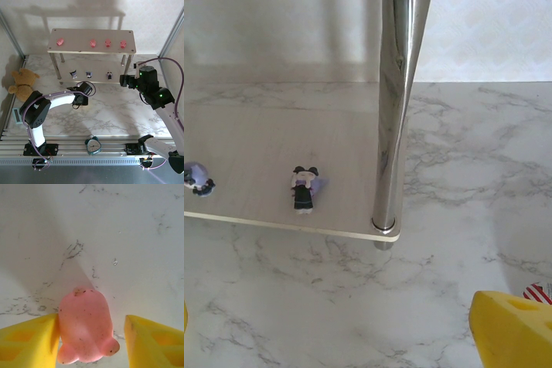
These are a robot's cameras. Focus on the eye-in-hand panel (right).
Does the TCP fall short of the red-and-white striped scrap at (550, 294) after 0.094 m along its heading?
Yes

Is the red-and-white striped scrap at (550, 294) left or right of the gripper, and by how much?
Right 0.244 m

